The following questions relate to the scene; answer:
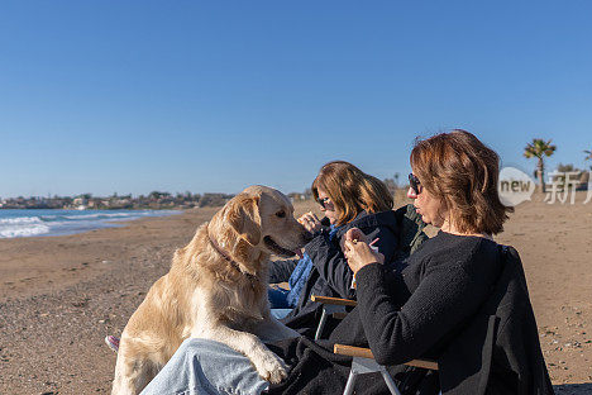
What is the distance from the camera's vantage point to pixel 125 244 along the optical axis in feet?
59.5

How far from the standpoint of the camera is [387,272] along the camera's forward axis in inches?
89.7

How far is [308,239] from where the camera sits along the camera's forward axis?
358 cm

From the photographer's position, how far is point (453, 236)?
7.12ft

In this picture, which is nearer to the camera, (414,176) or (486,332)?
(486,332)

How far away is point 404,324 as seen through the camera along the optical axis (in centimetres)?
199

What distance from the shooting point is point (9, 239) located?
20912 millimetres

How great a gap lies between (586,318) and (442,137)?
208 inches

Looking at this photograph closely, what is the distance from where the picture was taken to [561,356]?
522 cm

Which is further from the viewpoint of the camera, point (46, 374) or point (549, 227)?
point (549, 227)

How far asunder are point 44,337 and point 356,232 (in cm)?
520

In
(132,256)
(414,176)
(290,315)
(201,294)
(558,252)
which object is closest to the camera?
(414,176)

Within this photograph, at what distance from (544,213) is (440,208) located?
20.4 m

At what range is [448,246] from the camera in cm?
212

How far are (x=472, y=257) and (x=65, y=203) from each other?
274 ft

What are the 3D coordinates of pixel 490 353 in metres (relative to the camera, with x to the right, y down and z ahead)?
(0.65, 0.52, 1.92)

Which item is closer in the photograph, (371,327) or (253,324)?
(371,327)

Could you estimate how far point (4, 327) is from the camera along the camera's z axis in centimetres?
681

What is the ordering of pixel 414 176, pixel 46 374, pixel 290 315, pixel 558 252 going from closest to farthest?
pixel 414 176 < pixel 290 315 < pixel 46 374 < pixel 558 252

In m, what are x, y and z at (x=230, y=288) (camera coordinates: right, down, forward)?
(-0.36, 0.49, 3.07)

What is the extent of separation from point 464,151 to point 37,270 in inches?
457

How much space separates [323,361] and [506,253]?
88 centimetres

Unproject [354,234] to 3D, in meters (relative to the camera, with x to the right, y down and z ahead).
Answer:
(0.25, 0.16, 2.47)
